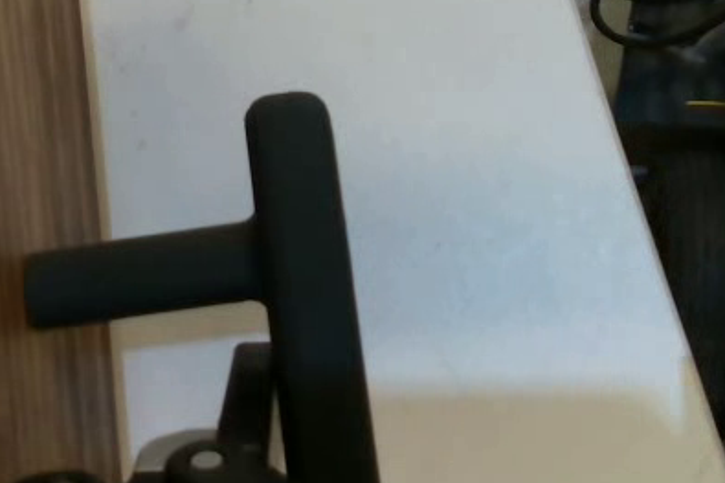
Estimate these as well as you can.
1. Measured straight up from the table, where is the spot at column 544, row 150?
0.0 inches
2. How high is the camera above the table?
9.9 inches
